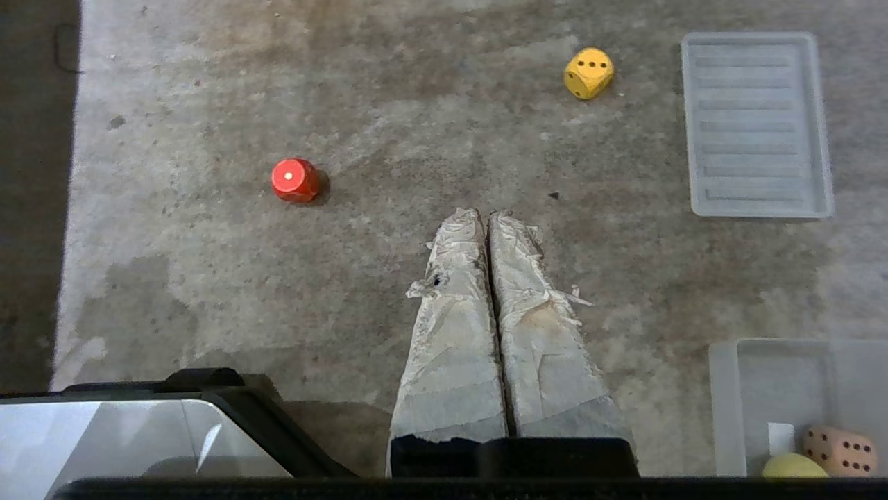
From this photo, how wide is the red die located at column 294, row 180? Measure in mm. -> Around 65 millimetres, I'd say.
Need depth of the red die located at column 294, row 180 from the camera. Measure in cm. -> 61.2 centimetres or so.
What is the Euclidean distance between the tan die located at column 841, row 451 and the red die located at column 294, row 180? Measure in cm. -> About 74.9 centimetres apart.
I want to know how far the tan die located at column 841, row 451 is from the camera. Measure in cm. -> The depth is 52.0 centimetres.
